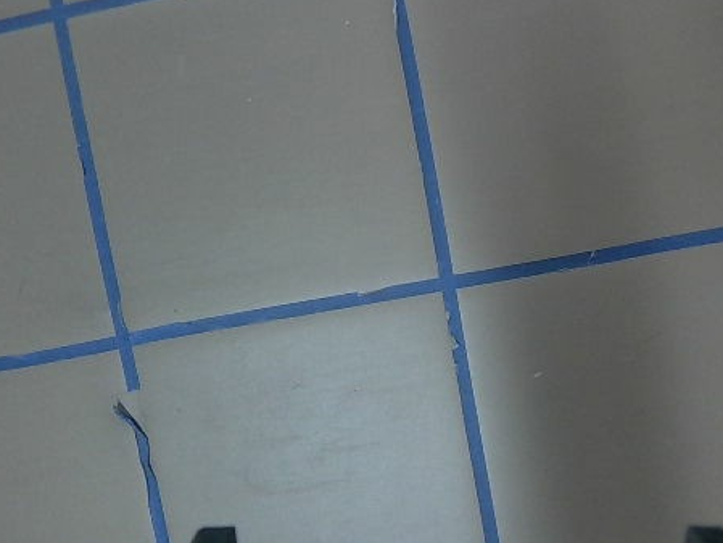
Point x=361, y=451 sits 53.7 centimeters from the camera.
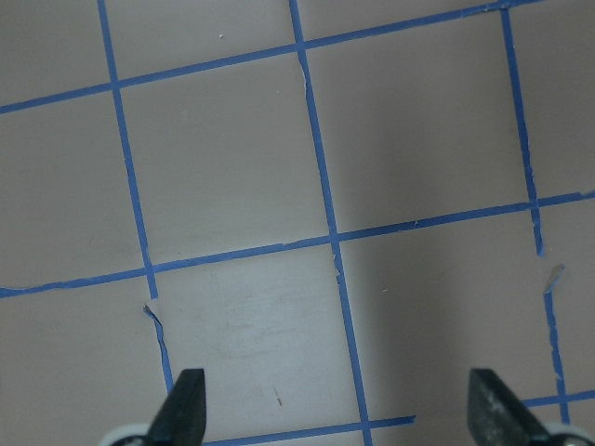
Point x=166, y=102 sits 53.9 centimeters from the camera.
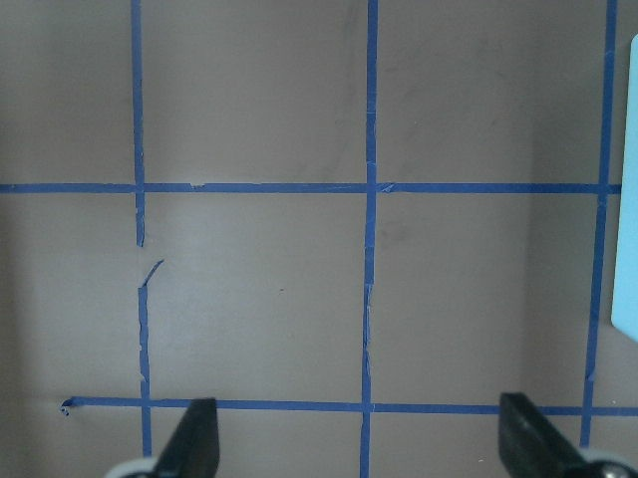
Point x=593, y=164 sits 47.5 centimeters from the camera.
